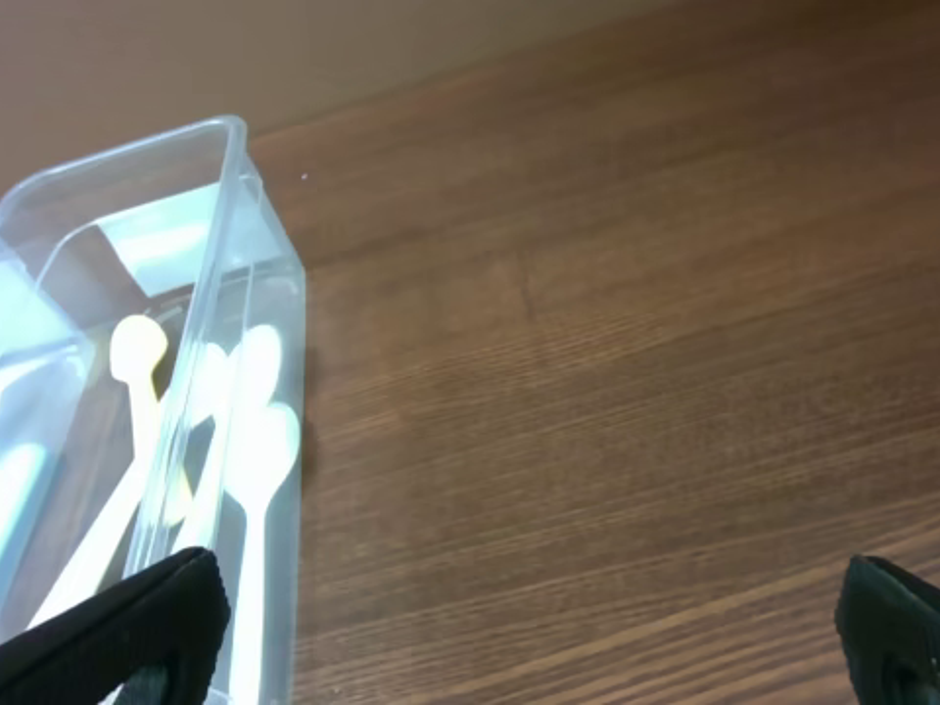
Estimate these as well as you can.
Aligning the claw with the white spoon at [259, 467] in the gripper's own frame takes 0.122 meters left and 0.094 meters down.
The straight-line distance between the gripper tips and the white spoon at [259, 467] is 0.224 meters.
